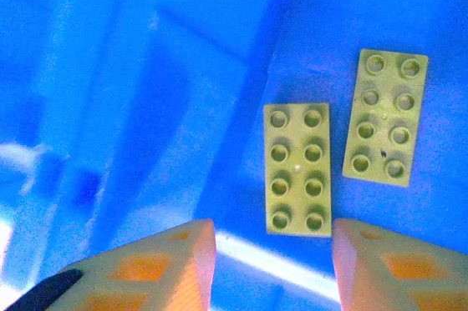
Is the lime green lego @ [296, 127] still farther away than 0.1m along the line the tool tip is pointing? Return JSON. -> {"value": false}
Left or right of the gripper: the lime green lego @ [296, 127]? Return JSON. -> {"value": "right"}
